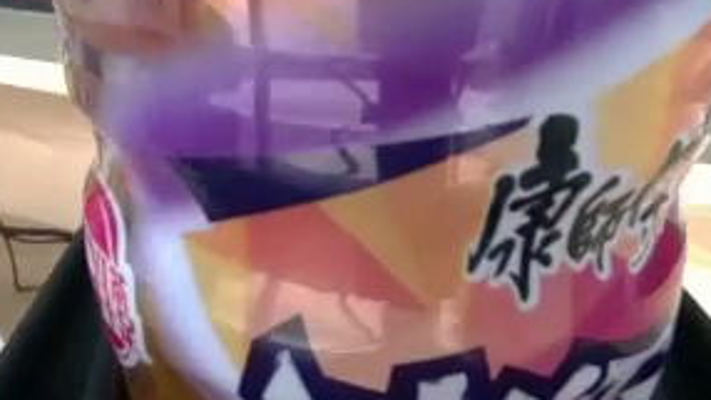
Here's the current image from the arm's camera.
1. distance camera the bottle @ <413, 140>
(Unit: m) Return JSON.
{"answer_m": 0.059}
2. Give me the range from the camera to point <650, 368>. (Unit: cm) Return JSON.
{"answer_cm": 7.9}
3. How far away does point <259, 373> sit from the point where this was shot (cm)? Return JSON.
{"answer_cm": 6.9}
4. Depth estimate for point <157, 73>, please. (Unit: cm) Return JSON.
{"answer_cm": 6.0}
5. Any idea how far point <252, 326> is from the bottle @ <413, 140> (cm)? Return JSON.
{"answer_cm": 2.1}
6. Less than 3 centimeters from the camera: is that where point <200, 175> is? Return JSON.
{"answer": false}
